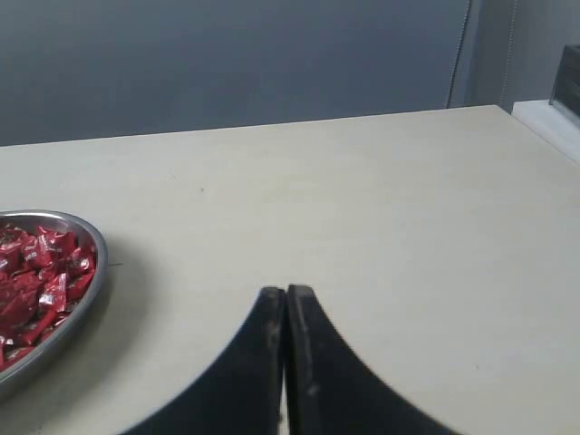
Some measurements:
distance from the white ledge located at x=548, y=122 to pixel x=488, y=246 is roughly 29.7 cm
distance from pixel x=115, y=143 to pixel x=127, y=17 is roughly 28.4 cm
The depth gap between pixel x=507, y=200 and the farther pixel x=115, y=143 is 18.3 cm.
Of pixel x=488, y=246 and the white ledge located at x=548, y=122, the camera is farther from the white ledge located at x=548, y=122.
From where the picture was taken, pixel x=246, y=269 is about 40.9 cm away.
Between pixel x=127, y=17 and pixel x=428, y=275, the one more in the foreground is pixel x=428, y=275.
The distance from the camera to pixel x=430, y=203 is 48.3 cm.
